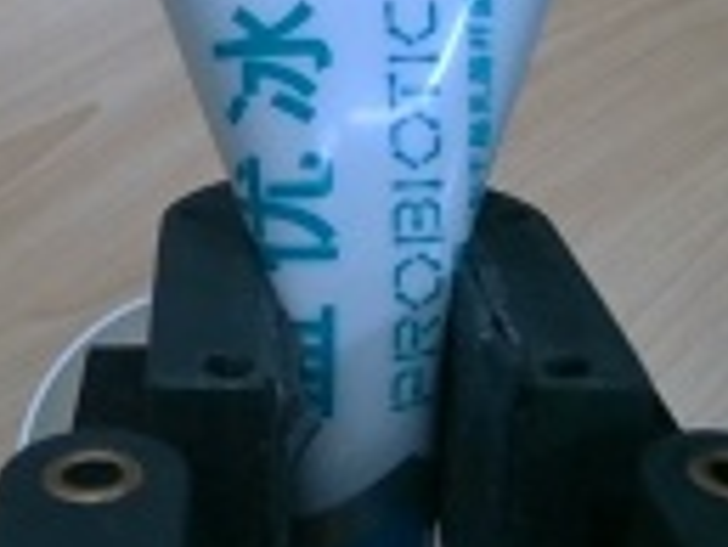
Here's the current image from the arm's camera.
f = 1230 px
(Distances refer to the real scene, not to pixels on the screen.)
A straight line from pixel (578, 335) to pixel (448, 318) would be 1.3 centimeters long.
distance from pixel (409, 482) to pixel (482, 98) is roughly 3.0 centimeters
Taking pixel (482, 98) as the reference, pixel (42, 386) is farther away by 23.1 centimeters.
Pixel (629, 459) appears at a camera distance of 7.9 centimeters.
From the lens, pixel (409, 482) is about 9.6 centimeters away.
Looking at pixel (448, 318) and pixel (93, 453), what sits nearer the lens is pixel (93, 453).
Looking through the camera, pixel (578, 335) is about 8.3 centimeters away.
